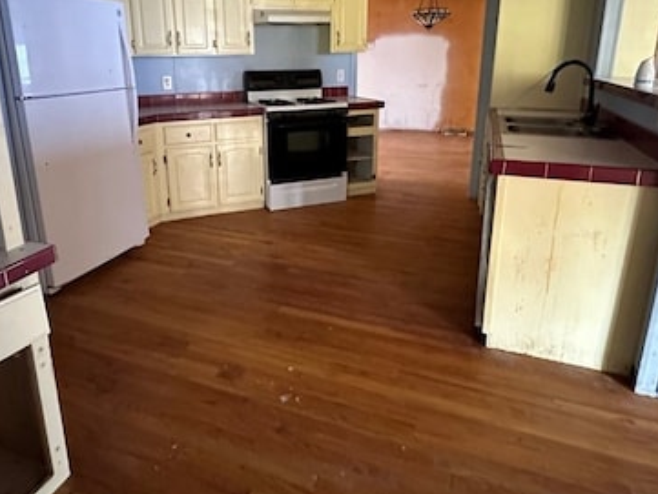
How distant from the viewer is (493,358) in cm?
233

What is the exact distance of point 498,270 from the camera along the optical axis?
2.25m

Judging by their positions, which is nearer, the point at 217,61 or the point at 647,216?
the point at 647,216

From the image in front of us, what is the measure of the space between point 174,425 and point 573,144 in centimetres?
221

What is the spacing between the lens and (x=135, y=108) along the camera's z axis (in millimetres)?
2800

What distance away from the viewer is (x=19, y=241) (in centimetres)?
131

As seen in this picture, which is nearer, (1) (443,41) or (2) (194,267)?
(2) (194,267)

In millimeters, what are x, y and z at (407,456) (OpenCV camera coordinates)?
(258, 703, 1798)

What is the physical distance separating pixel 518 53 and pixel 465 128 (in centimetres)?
434

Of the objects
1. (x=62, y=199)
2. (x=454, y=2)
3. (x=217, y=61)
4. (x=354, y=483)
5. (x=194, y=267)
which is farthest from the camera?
(x=454, y=2)

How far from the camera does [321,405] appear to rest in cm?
200

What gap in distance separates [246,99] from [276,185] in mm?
859

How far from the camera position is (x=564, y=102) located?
3712mm

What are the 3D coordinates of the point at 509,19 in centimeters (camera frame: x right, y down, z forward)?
(141, -181, 354)

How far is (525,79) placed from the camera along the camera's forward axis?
12.2 ft

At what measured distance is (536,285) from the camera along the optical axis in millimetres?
2227

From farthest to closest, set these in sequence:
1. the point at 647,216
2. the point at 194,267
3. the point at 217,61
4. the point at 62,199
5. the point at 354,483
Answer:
the point at 217,61 → the point at 194,267 → the point at 62,199 → the point at 647,216 → the point at 354,483

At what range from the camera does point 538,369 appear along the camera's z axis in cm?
228

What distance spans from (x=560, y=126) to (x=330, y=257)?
1.73 m

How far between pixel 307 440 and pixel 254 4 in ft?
10.8

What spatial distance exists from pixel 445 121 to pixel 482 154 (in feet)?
13.5

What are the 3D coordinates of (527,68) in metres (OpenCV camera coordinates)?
(1.57, -1.45, 3.68)

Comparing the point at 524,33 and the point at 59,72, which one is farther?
the point at 524,33
